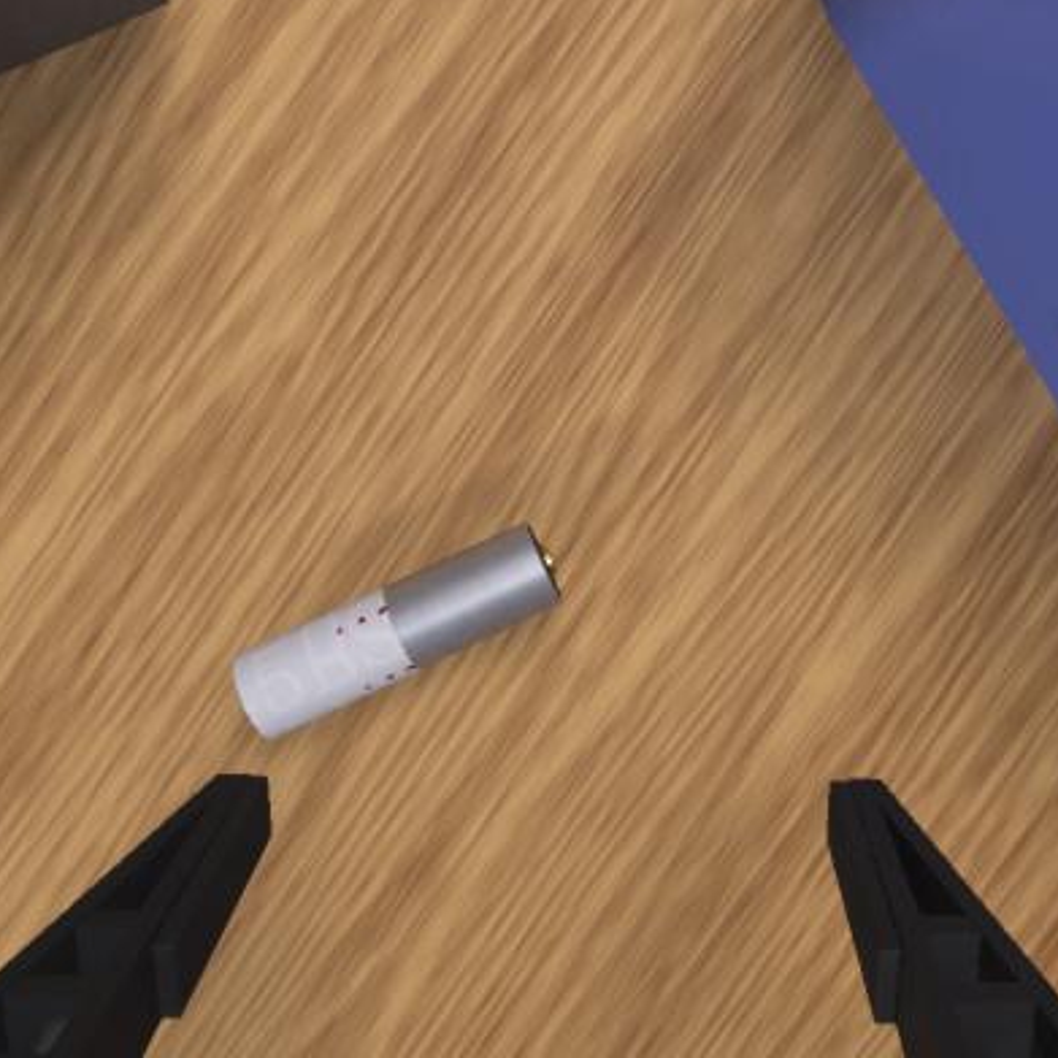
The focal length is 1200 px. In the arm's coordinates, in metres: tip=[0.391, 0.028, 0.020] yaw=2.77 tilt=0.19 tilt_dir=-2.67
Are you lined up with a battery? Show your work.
Battery: pixel (396, 631)
Spot straight below the gripper: (532, 675)
Offset right in the picture ≈ -0.021 m
Offset up in the picture ≈ 0.012 m
Picture right, in the arm's axes = (cos(yaw), sin(yaw)) = (cos(2.77), sin(2.77)) = (-0.932, 0.363)
Picture up, in the arm's axes = (-sin(yaw), cos(yaw)) = (-0.363, -0.932)
Move = offset right * picture right + offset up * picture up = -0.021 * (-0.932, 0.363) + 0.012 * (-0.363, -0.932) = (0.015, -0.019) m
Target = tip + move = (0.391, 0.028) + (0.015, -0.019) = (0.406, 0.009) m
Distance to move = sqrt(0.015^2 + (-0.019)^2) = 0.024 m
Lined up (within 0.02 m)? 0.024 >= 0.02, so no
